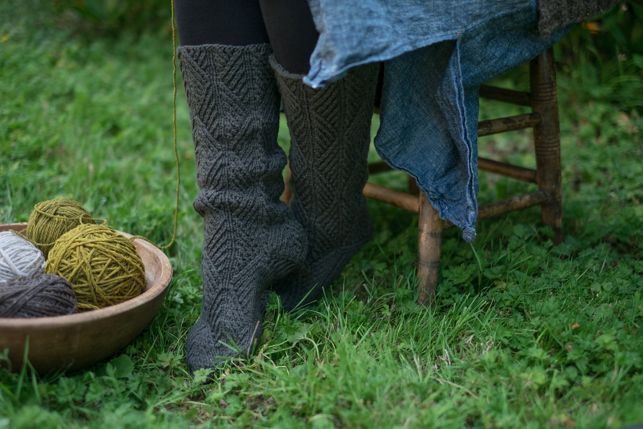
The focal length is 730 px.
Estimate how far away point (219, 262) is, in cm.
92.5
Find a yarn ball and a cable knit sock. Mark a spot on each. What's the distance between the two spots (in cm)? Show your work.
Yarn ball: pixel (97, 265), depth ≈ 87.4 cm
Cable knit sock: pixel (236, 193), depth ≈ 90.7 cm
Gap across the image ≈ 18.5 cm
Depth gap = 90.7 - 87.4 = 3.3 cm
Total distance = √(gap across the image² + depth gap²) = √(18.5² + 3.3²) = 18.8 cm
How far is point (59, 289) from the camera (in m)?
0.83
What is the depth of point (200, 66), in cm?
88.0
